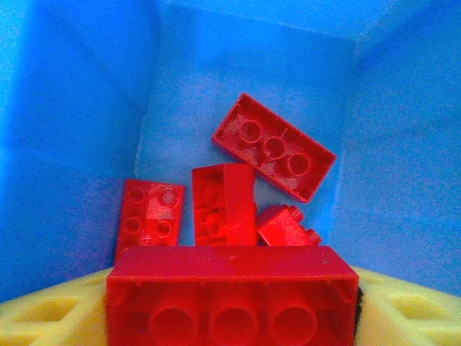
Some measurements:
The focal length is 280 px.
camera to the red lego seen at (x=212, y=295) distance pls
6.5 centimeters.
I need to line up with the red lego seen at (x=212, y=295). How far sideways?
Roughly 0.5 centimeters left for the red lego seen at (x=212, y=295).
